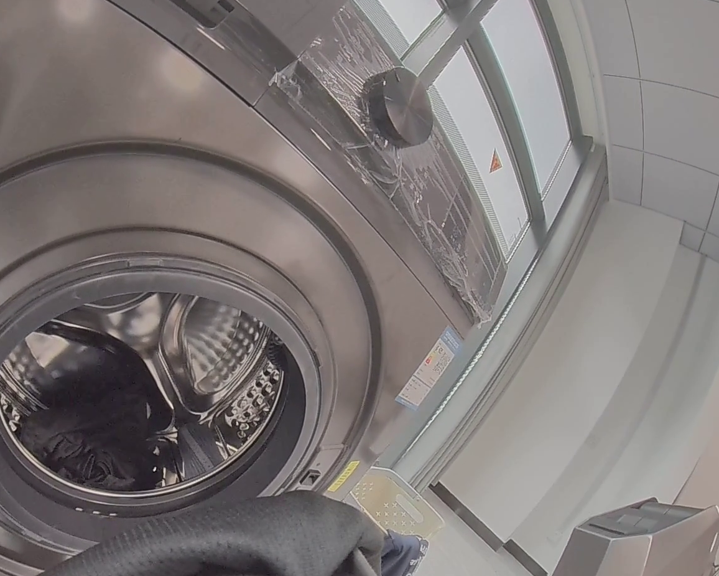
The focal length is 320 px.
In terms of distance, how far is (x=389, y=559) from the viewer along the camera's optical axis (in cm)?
50.0

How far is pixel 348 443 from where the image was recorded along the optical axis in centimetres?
35.6

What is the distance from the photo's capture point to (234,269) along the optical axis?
0.21 meters

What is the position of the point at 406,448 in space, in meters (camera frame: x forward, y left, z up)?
(2.049, -0.353, -1.076)

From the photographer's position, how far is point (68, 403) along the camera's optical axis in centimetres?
37.2

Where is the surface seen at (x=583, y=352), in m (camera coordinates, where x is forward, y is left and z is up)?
(2.123, -1.636, -0.398)

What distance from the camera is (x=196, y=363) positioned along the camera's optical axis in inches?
20.09

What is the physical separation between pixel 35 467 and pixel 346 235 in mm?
373

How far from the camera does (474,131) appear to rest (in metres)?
1.54

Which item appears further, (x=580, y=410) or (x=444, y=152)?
(x=580, y=410)

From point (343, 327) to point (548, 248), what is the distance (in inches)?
92.53

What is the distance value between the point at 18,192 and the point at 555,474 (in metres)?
2.68

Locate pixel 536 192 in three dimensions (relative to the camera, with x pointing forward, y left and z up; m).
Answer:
(2.069, -1.177, 0.654)

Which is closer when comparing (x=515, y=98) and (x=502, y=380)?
(x=515, y=98)

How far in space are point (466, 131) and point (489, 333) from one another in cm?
123.7

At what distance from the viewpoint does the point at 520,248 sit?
2.22 meters

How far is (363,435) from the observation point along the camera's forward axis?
0.35 m

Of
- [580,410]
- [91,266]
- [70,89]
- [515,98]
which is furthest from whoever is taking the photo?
[580,410]

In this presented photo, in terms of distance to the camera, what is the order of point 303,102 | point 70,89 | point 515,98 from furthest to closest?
point 515,98 > point 303,102 > point 70,89

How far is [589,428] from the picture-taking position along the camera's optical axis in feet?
6.23

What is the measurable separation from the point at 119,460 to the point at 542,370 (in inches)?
100.01

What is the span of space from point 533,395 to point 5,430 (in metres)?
2.63

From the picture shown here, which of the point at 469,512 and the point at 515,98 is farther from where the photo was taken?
the point at 469,512
